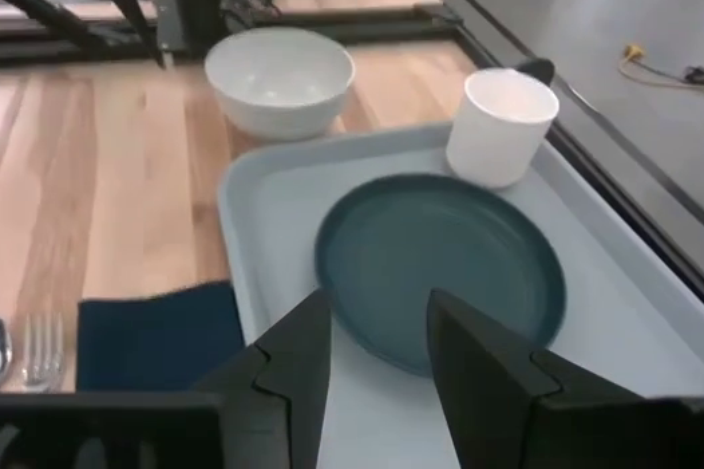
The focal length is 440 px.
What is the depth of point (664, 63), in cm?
268.2
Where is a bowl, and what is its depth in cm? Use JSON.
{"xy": [277, 69], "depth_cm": 50.7}
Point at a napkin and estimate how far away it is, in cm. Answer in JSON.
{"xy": [155, 341], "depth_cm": 30.9}
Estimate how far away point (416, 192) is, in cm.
41.4
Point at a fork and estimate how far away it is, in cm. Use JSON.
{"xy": [46, 335], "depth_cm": 31.5}
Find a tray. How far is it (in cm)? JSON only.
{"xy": [644, 335], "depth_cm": 35.2}
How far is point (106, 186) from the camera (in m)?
0.42
